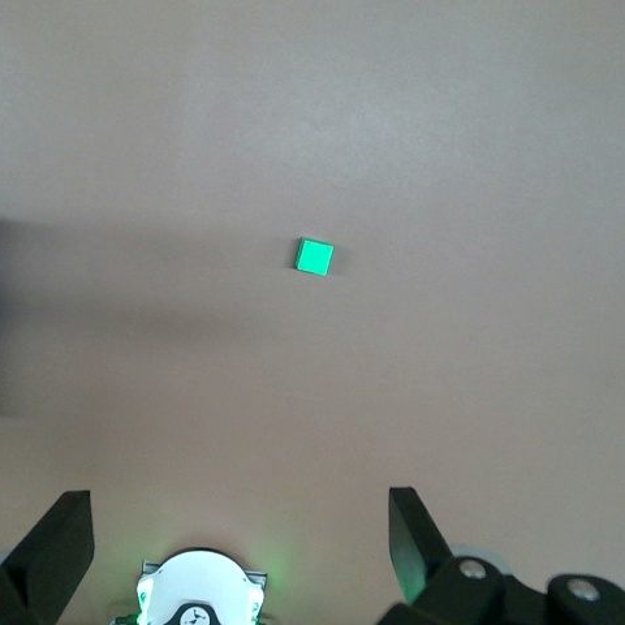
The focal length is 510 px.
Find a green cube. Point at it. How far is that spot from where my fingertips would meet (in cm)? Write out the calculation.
Where the fingertips would meet: at (242, 498), depth ≈ 16.4 cm
Green cube: at (314, 253), depth ≈ 59.5 cm
Forward = object depth - fingertip depth = 59.5 - 16.4 = 43.1 cm
Right of the fingertips ≈ 5.7 cm
Down from the fingertips ≈ -13.2 cm
Distance = √(forward² + right² + down²) = √(43.1² + 5.7² + (-13.2)²) = 45.4 cm
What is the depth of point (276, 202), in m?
0.611
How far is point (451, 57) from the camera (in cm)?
56.9
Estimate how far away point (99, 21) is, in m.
0.552
